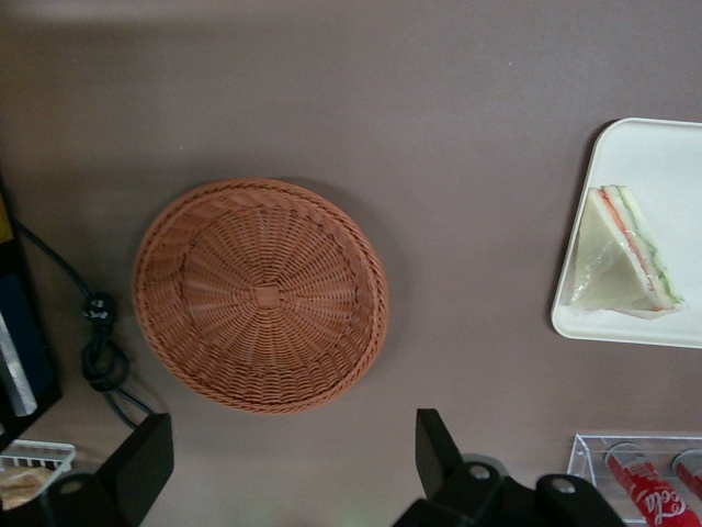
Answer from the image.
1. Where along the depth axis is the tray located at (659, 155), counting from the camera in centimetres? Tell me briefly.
Maybe 46.9 centimetres.
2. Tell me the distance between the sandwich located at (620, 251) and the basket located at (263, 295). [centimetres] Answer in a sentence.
I'd say 40.4 centimetres.
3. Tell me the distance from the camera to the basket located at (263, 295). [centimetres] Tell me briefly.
Around 52.9 centimetres.
